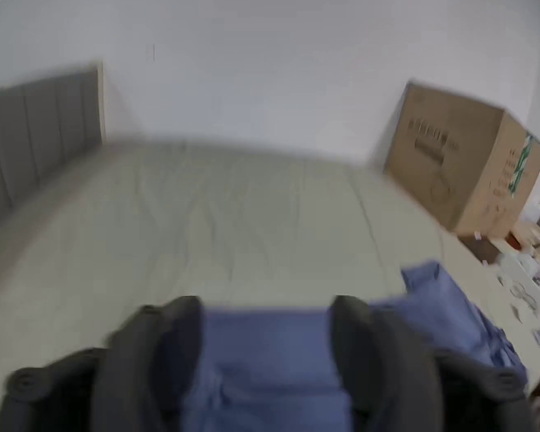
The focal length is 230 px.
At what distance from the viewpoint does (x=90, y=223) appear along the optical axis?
1.453 ft

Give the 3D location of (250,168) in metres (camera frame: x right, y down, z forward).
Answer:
(-0.071, -0.175, 0.843)

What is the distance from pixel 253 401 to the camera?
0.25m

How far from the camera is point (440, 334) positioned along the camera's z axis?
36.2 centimetres

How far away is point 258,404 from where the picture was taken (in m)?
0.24

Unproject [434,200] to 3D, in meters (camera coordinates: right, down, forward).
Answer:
(0.678, -0.053, 0.803)

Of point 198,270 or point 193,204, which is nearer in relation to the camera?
point 198,270

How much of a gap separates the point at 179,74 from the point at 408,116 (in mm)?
1128

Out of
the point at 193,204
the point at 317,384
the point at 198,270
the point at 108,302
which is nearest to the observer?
the point at 317,384

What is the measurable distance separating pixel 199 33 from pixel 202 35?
0.02 m

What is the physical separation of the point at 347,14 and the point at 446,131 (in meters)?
0.67

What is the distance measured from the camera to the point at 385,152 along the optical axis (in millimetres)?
1169

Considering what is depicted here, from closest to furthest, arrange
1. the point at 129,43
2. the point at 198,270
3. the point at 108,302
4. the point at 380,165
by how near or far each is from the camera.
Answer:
the point at 108,302 → the point at 198,270 → the point at 129,43 → the point at 380,165

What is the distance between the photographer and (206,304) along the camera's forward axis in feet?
1.20

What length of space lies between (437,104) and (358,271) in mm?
856

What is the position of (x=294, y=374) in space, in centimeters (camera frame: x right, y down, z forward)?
(3.6, 23.0, 28.7)

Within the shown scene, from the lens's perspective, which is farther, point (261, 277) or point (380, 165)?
point (380, 165)

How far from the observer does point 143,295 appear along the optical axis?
34.7cm

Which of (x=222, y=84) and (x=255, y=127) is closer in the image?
(x=222, y=84)

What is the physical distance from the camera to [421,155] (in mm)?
891

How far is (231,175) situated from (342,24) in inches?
33.61

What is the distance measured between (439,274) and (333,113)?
0.85 m

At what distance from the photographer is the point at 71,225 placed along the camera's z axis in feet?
1.38
